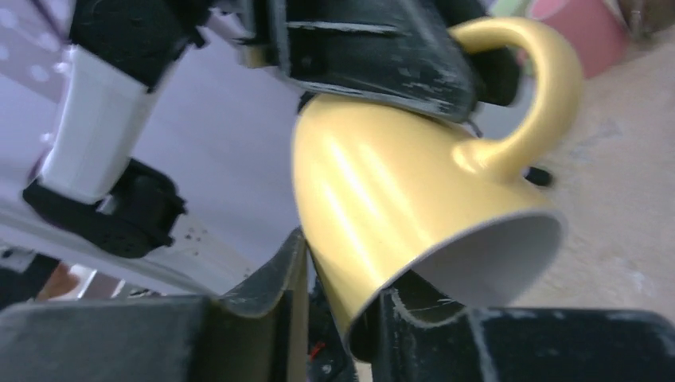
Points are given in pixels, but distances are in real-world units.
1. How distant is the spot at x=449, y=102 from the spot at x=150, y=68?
Estimated: 21.3 centimetres.
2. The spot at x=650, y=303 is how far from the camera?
Close to 28.2 centimetres.
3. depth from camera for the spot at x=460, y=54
It's roughly 9.7 centimetres from the lens.
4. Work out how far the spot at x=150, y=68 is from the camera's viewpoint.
Its depth is about 22.9 centimetres.
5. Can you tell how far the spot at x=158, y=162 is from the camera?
Maybe 72.8 centimetres.
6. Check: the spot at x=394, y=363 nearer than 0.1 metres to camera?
Yep.
